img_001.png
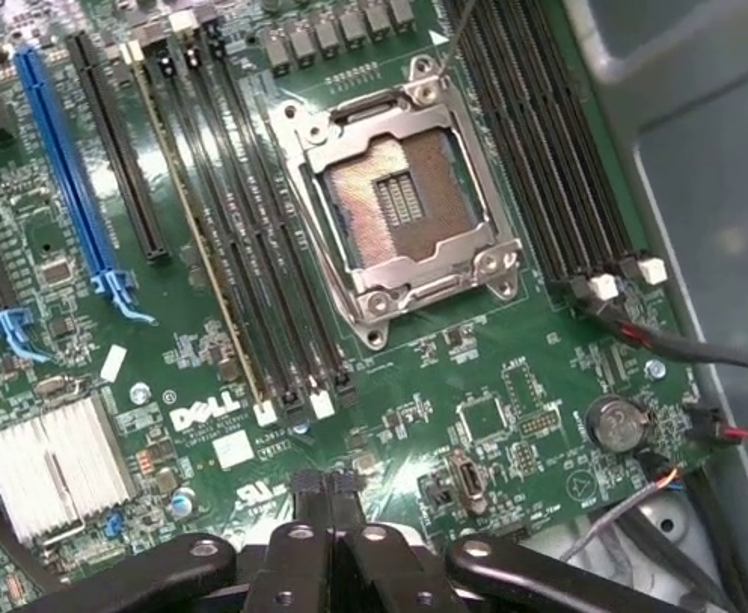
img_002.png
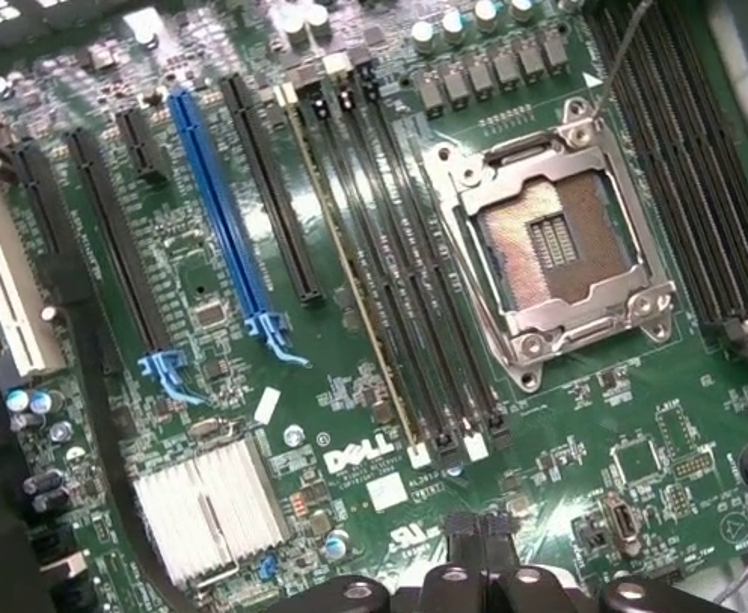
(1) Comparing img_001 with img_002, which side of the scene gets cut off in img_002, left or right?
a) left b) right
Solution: b
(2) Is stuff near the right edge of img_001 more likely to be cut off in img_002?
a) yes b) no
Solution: a
